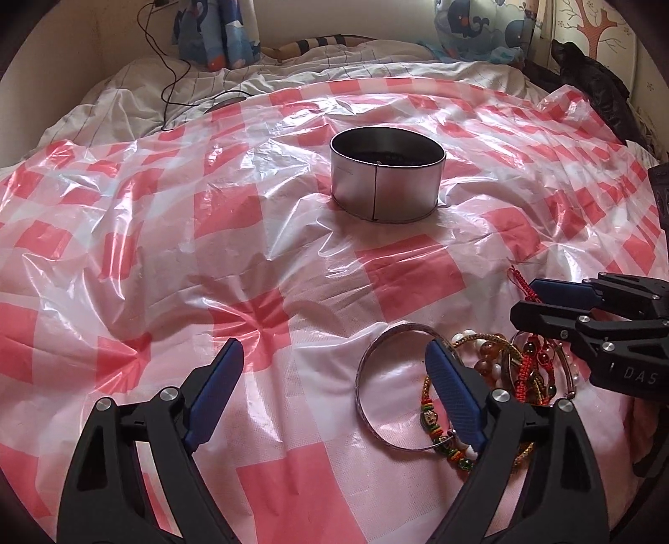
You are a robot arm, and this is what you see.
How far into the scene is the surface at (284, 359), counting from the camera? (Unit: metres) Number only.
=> 0.131
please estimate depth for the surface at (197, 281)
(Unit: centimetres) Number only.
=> 16.2
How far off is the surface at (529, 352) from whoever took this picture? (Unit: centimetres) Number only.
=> 11.2
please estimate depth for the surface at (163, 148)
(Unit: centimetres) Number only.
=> 32.5
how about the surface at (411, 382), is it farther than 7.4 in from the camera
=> no
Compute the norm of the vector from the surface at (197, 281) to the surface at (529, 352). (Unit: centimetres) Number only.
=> 21.7
